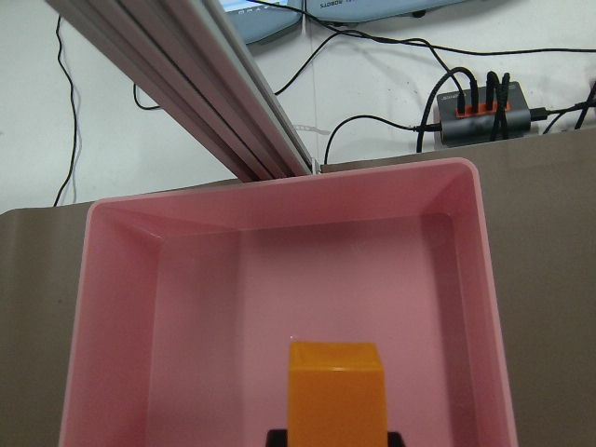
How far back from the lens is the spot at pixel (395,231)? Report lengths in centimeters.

40.2 cm

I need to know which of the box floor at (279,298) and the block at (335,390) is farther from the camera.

The box floor

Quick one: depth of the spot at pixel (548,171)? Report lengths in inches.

15.0 in

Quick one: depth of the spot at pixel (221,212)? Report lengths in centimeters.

40.0 cm

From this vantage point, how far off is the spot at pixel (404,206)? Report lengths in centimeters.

38.2 cm

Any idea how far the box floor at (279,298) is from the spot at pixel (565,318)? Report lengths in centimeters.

24.3 cm

